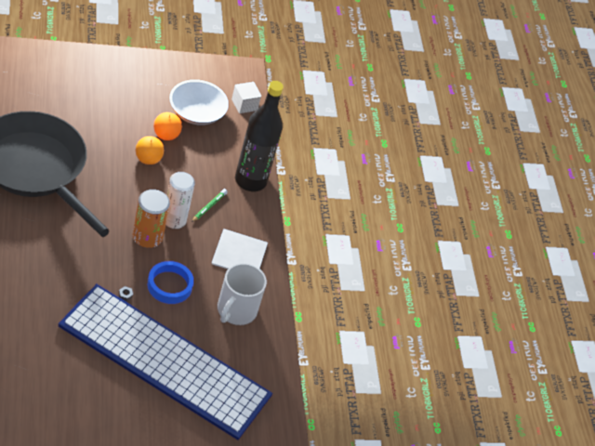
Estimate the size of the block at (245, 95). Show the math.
Real size ≈ 6.6 cm
Endpoints: (244, 83), (248, 111)
Size in pixels = √((248 − 244)² + (111 − 83)²) = 28 px
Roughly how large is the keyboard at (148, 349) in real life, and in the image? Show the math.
Real size ≈ 43.2 cm
Endpoints: (77, 304), (255, 417)
Size in pixels = √((255 − 77)² + (417 − 304)²) = 211 px
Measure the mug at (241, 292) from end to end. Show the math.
Real size ≈ 12.7 cm
Endpoints: (233, 323), (249, 264)
Size in pixels = √((249 − 233)² + (323 − 264)²) = 61 px
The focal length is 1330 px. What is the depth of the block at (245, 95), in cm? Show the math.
Distance = focal length × real size / size in pixels = 1330 × 6.6 / 28 = 313.5 cm
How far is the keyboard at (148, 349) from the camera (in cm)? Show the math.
Distance = focal length × real size / size in pixels = 1330 × 43.2 / 211 = 272.3 cm
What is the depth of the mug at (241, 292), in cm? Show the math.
Distance = focal length × real size / size in pixels = 1330 × 12.7 / 61 = 276.9 cm
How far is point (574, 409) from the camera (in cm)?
389.7
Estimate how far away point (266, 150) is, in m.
2.921
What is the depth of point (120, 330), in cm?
268.5
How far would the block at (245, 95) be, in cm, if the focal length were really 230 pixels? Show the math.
Distance = focal length × real size / size in pixels = 230 × 6.6 / 28 = 54.2 cm
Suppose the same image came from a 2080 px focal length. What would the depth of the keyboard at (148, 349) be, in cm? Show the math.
Distance = focal length × real size / size in pixels = 2080 × 43.2 / 211 = 425.9 cm
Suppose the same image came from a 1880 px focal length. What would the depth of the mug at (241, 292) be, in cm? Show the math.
Distance = focal length × real size / size in pixels = 1880 × 12.7 / 61 = 391.4 cm
